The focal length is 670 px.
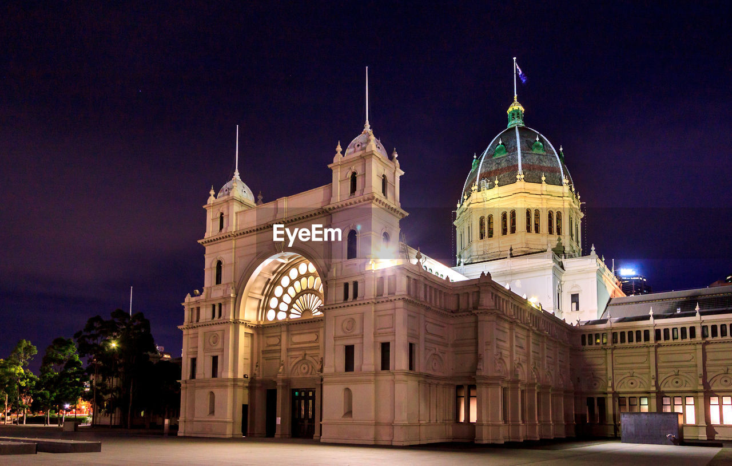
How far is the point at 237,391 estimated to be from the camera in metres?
51.8

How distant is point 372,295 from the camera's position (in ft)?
144

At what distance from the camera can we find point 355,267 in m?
45.7

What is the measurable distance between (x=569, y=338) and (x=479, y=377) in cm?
2658

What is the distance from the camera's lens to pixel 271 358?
176 feet

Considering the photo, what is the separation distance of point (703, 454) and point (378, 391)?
1862 cm

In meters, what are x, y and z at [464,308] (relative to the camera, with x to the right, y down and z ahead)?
(7.04, 5.40, 48.12)

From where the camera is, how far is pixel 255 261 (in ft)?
173

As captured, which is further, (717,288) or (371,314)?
(717,288)

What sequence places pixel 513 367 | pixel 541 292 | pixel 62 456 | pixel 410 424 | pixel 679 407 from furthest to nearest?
1. pixel 541 292
2. pixel 679 407
3. pixel 513 367
4. pixel 410 424
5. pixel 62 456

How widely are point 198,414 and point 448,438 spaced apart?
20.0m

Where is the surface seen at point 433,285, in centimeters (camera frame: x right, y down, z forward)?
(469, 366, 4644)

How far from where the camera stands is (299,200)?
51188 mm

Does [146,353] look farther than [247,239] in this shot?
Yes

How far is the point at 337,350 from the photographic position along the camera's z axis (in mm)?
44750

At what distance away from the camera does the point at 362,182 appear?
4688cm

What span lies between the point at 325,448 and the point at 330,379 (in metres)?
7.62

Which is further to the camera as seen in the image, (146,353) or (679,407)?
(146,353)

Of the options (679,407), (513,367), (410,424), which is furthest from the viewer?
(679,407)

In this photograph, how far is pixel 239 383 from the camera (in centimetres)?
5200

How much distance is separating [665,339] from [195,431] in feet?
145

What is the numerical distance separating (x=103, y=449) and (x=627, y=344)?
5077 cm

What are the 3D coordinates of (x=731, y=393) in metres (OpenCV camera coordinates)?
(32.61, 14.33, 59.88)
